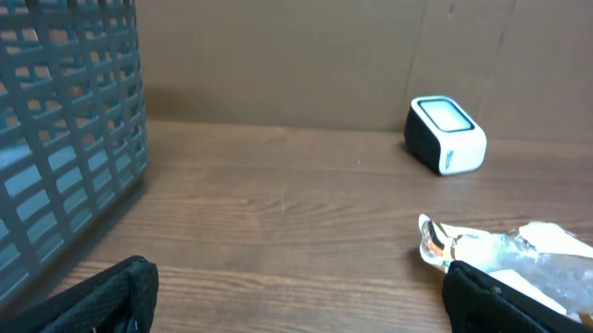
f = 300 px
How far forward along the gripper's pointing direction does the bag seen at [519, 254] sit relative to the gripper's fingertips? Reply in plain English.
About 15.7 centimetres, forward only.
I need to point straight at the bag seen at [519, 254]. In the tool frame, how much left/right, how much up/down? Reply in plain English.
It's 22.1 centimetres to the right and 13.6 centimetres down.
